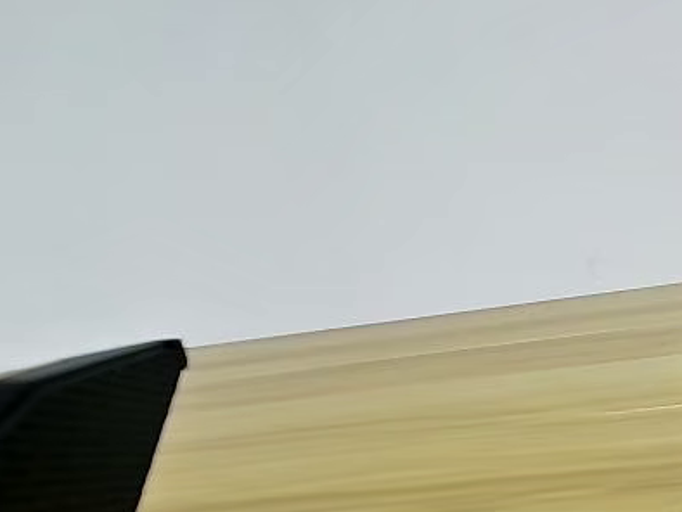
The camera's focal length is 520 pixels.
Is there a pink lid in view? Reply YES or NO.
NO
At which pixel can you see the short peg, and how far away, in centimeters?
can't see any short peg
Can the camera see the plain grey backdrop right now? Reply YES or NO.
YES
